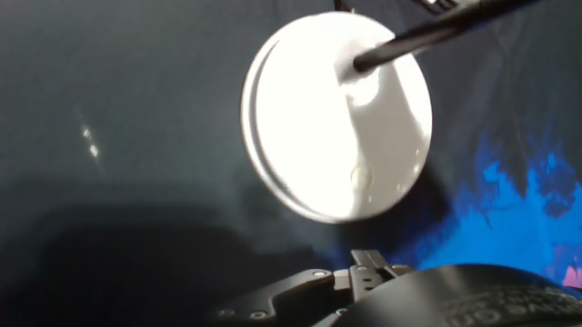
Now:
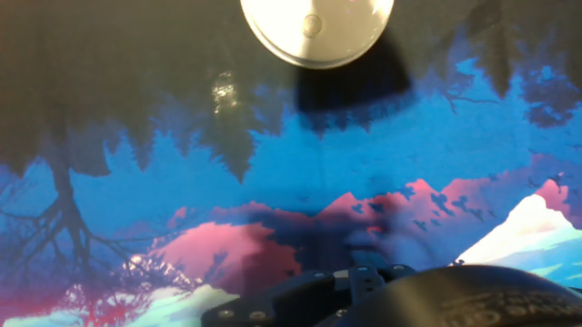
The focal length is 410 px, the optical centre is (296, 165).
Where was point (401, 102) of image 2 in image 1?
[444, 230]
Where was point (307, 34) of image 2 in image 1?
[357, 190]
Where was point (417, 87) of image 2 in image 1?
[455, 209]
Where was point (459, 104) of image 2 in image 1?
[493, 216]
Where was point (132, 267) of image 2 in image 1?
out of view
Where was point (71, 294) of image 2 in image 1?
out of view
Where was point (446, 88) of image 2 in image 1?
[480, 201]
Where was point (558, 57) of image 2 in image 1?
[557, 142]
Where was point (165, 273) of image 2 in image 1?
out of view
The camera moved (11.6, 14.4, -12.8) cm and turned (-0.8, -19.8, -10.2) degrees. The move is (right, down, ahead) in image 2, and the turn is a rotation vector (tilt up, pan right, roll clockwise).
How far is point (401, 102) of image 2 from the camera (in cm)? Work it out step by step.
Match in image 1: (444, 230)
Lens distortion: small
With the camera's turn undone = (444, 230) rotated by (0.8, 19.8, 10.2) degrees = (616, 282)
Disparity in x = 616 - 401 = 215 px
Pixels from centre = 616 - 296 = 320 px
Depth = (focal length * move right - pixels from centre * move ahead) / disparity = (410 * 11.6 - 320 * (-12.8)) / 215 = (4756 - (-4096)) / 215 = 8852 / 215 = 41.2 cm
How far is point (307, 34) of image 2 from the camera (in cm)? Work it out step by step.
Match in image 1: (357, 190)
Lens distortion: small
With the camera's turn undone = (357, 190) rotated by (0.8, 19.8, 10.2) degrees = (510, 212)
Disparity in x = 510 - 307 = 203 px
Pixels from centre = 510 - 296 = 214 px
Depth = (focal length * move right - pixels from centre * move ahead) / disparity = (410 * 11.6 - 214 * (-12.8)) / 203 = (4756 - (-2739.2)) / 203 = 7495.2 / 203 = 36.9 cm
